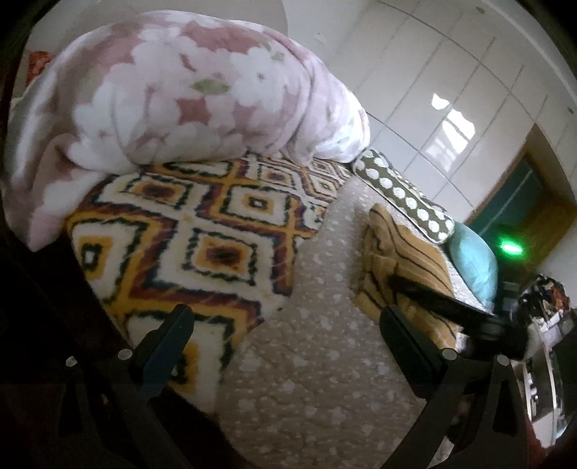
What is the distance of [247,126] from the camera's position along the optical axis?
300 millimetres

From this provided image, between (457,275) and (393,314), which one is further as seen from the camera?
(457,275)

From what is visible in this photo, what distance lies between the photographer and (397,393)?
0.186m

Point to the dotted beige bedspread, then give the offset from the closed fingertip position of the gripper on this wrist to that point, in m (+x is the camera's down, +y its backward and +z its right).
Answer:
(317,361), offset (0.070, -0.044, 0.027)

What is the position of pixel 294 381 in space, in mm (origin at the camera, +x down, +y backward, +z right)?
(110, -150, 5)

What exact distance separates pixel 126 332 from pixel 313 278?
0.204 metres

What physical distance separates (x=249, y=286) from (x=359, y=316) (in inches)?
5.43

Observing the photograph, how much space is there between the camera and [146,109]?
0.174 meters

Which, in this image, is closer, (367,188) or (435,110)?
(367,188)

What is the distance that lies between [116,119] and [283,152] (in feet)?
1.185

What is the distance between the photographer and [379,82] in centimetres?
156.2

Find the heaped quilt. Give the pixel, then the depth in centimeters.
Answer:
[180, 90], 19.3 centimeters

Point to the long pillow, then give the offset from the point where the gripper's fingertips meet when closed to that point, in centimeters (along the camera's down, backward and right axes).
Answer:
(404, 191), offset (-19.0, -47.7, 36.3)

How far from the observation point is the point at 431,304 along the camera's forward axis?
0.163 m

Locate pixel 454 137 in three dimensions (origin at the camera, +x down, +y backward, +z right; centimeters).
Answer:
(-100.1, -150.1, 160.2)

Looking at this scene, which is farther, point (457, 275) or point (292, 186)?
point (457, 275)

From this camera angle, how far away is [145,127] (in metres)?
0.188

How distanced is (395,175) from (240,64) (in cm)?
56.7

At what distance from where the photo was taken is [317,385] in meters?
0.155

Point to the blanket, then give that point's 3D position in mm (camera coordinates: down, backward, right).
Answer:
(202,235), at (-7, -224, -90)

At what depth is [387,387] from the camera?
18.7 centimetres
